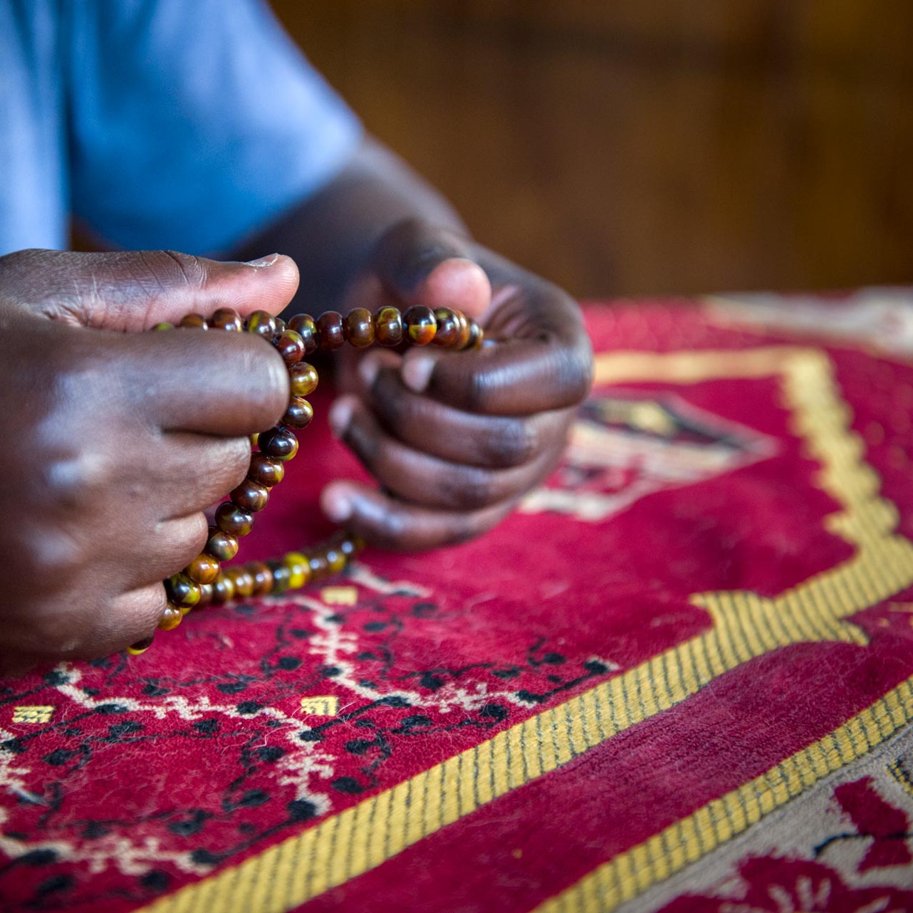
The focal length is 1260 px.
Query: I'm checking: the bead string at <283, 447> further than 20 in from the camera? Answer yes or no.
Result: no
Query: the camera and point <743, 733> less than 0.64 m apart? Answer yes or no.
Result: yes
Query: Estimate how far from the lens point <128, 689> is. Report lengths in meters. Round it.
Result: 0.31 m
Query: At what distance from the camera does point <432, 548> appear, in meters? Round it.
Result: 0.40 m
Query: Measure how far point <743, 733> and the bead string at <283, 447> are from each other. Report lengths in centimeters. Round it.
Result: 13 cm
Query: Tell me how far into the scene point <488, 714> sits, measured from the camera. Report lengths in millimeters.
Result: 306 mm
